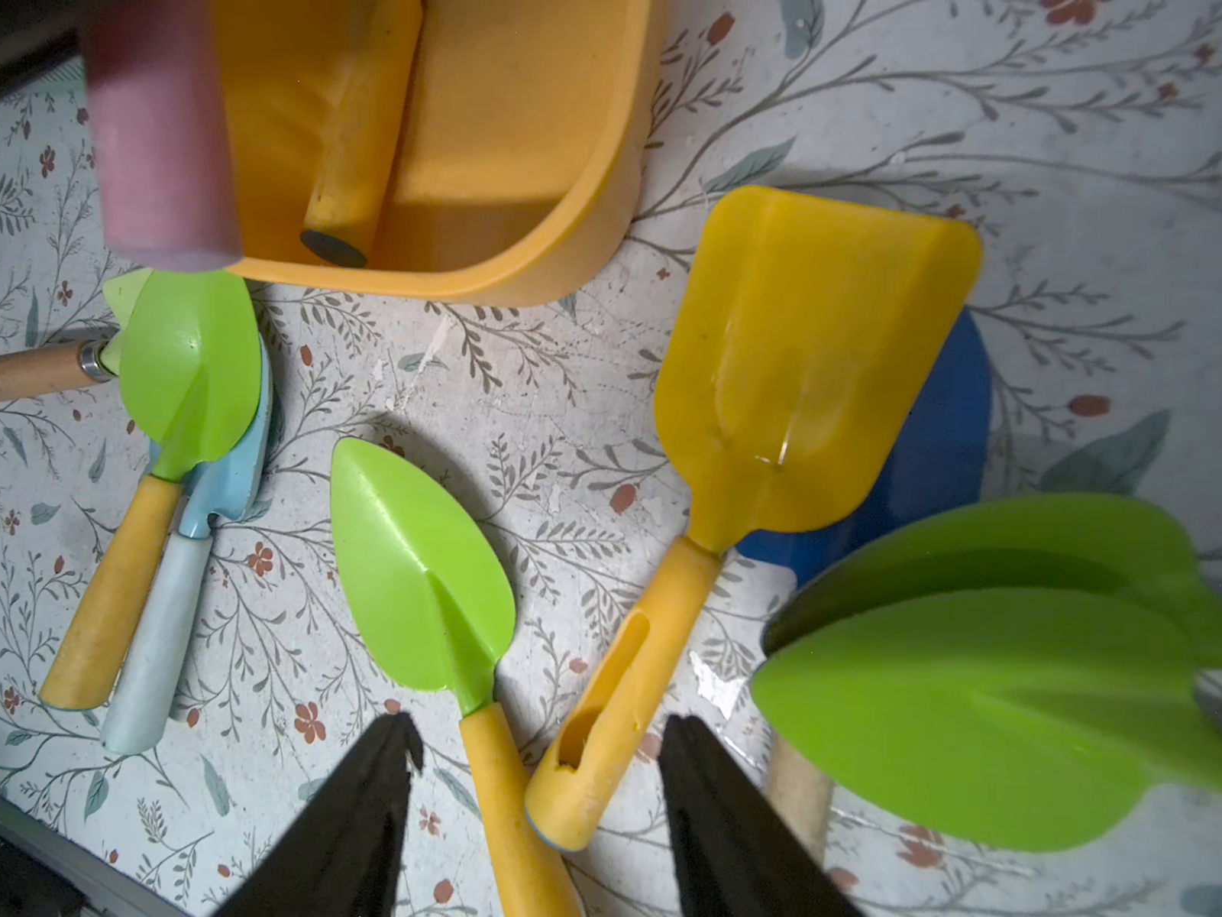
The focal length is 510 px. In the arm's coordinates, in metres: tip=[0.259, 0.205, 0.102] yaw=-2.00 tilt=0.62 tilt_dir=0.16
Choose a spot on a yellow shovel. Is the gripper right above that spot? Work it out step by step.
Yellow shovel: pixel (806, 357)
Where the gripper would land: (633, 624)
Offset right in the image ≈ 0.052 m
Offset up in the image ≈ 0.080 m
Image right, in the arm's axes = (cos(yaw), sin(yaw)) = (cos(-2.00), sin(-2.00)) = (-0.416, -0.909)
Image up, in the arm's axes = (-sin(yaw), cos(yaw)) = (0.909, -0.416)
Move = offset right * image right + offset up * image up = 0.052 * (-0.416, -0.909) + 0.080 * (0.909, -0.416) = (0.051, -0.081) m
Target = tip + move = (0.259, 0.205) + (0.051, -0.081) = (0.310, 0.124) m
Length of the move = sqrt(0.051^2 + (-0.081)^2) = 0.096 m
Lined up (within 0.02 m)? 0.096 >= 0.02, so no
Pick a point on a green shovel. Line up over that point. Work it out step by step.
Green shovel: pixel (421, 571)
Where the gripper would land: (633, 624)
Offset right in the image ≈ -0.090 m
Offset up in the image ≈ 0.008 m
Image right, in the arm's axes = (cos(yaw), sin(yaw)) = (cos(-2.00), sin(-2.00)) = (-0.416, -0.909)
Image up, in the arm's axes = (-sin(yaw), cos(yaw)) = (0.909, -0.416)
Move = offset right * image right + offset up * image up = -0.090 * (-0.416, -0.909) + 0.008 * (0.909, -0.416) = (0.045, 0.078) m
Target = tip + move = (0.259, 0.205) + (0.045, 0.078) = (0.304, 0.283) m
Length of the move = sqrt(0.045^2 + 0.078^2) = 0.090 m
Lined up already (within 0.02 m)? 0.090 >= 0.02, so no
